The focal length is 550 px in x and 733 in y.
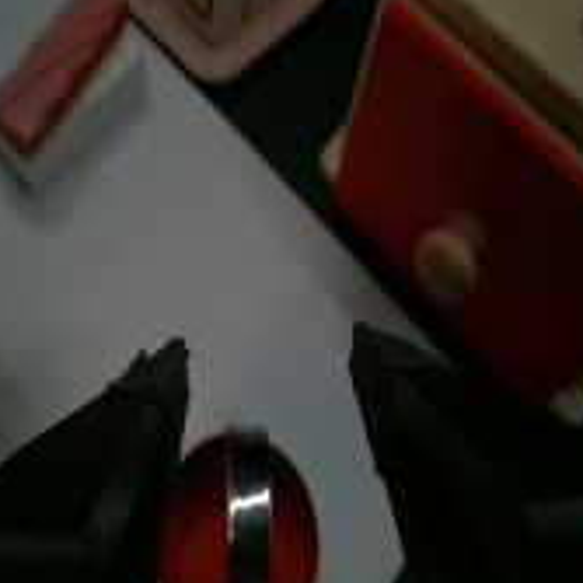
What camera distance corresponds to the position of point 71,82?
223mm

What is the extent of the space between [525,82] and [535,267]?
49 mm

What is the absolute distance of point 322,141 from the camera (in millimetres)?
275

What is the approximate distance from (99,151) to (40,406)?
0.094 metres

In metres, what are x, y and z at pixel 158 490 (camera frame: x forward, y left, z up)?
(0.118, 0.029, -0.033)

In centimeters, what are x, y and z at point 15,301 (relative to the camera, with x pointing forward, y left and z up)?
(22.7, 11.9, -0.3)

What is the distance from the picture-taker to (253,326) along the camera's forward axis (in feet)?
0.783

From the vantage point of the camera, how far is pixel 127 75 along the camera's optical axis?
9.62 inches

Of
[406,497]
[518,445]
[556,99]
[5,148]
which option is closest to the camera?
[518,445]

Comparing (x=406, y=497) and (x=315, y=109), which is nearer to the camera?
(x=406, y=497)

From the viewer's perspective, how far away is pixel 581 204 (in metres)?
0.172

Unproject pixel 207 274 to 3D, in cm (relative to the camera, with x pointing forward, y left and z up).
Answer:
(24.4, 3.8, 0.6)

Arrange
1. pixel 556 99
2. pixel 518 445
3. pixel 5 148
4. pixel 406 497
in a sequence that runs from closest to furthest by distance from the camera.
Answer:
pixel 518 445
pixel 406 497
pixel 556 99
pixel 5 148

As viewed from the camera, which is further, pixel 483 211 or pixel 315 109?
pixel 315 109

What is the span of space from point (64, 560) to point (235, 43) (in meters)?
0.241

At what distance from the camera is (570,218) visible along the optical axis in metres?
0.177

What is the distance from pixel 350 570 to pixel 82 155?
17.9cm

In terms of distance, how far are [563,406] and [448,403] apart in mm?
155

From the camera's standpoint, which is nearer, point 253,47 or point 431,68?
point 431,68

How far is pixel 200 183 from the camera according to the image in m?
0.257

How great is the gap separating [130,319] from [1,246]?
0.211ft

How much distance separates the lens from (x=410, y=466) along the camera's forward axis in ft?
0.400

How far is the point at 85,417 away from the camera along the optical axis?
9.8 centimetres
